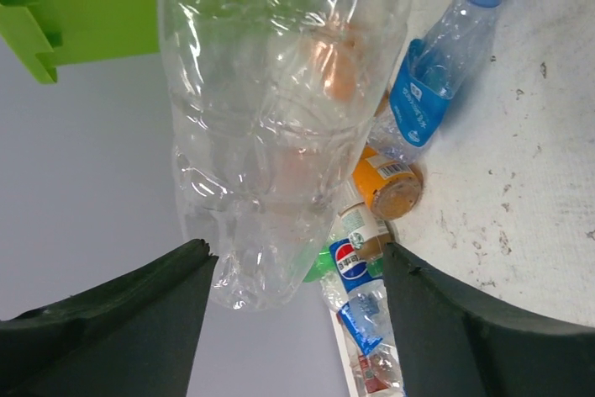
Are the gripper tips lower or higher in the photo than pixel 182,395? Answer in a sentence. The gripper tips are higher in the photo.
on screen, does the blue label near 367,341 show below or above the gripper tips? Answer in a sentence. The blue label near 367,341 appears below the gripper tips in the picture.
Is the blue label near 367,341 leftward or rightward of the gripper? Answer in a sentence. The lateral correction needed for the blue label near 367,341 is to the right.
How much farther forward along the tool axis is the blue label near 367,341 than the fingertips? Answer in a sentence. To be level with the blue label near 367,341, the gripper must still advance 10.5 centimeters.
